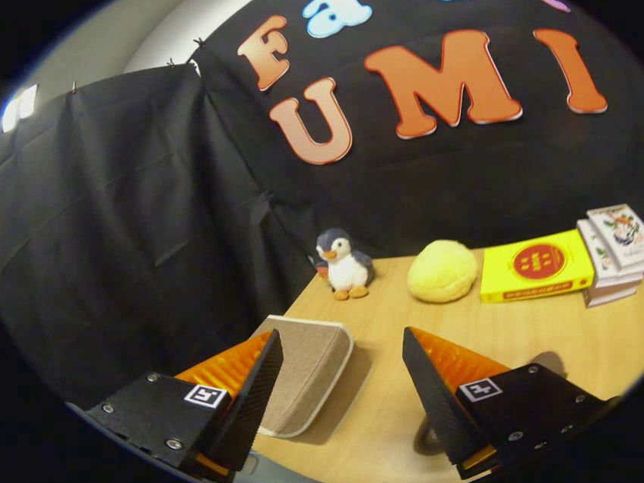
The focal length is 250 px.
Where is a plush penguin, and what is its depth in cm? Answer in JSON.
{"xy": [344, 262], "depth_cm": 70.4}
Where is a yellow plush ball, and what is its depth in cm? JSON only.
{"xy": [442, 271], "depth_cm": 53.4}
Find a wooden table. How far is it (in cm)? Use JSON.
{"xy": [531, 334], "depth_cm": 35.1}
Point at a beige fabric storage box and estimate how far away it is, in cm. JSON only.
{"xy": [308, 369], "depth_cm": 32.0}
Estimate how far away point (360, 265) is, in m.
0.709
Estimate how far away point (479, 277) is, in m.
0.584
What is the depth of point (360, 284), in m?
0.714
